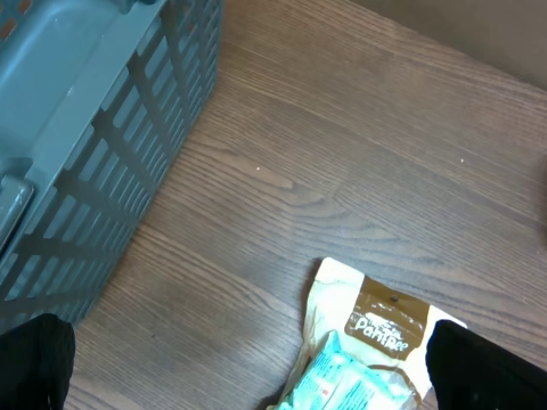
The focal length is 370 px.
[request] How far is the grey slatted basket at x=52, y=149 from where the picture was taken? Roughly is fine. Tell me briefly.
[reply] Approximately 16 cm.
[request] From this vantage point, how far off is the snack bag at x=382, y=325? Roughly is fine. Answer in a sentence.
[reply] It's about 36 cm away.
[request] What is the distance between the camera and point x=352, y=27? Roughly is fine. Tell me briefly.
[reply] Somewhere near 48 cm.
[request] Estimate how far from the lens point x=49, y=370 is. Roughly is fine. Tell me briefly.
[reply] Estimated at 8 cm.
[request] Out of point x=312, y=288 and point x=87, y=71, which one is the farther away? Answer in a sentence.
[reply] I think point x=312, y=288.
